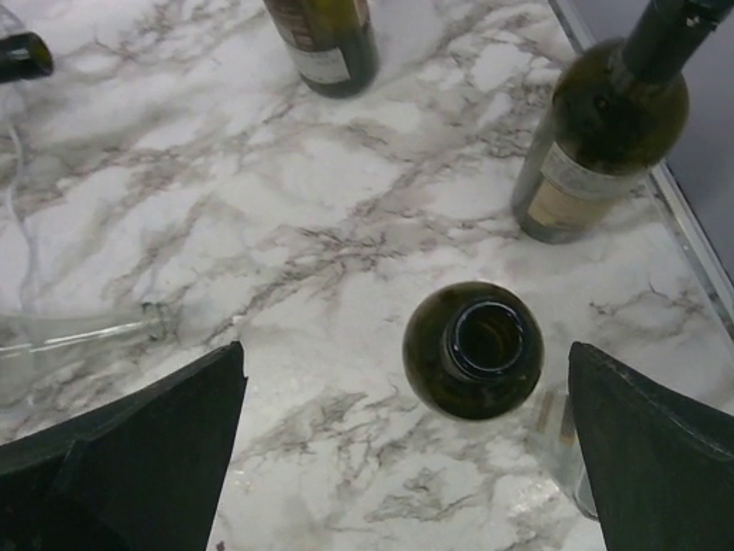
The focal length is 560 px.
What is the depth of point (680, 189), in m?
0.53
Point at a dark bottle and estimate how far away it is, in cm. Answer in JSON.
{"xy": [19, 56], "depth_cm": 36.5}
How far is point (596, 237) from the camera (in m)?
0.48
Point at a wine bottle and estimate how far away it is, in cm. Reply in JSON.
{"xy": [615, 118], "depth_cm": 28.1}
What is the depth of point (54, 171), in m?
0.51
